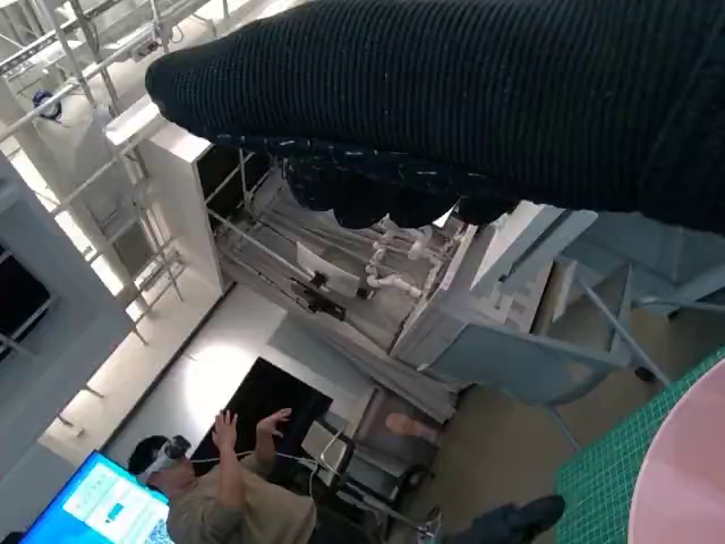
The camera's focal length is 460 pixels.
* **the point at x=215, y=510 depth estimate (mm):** 1266
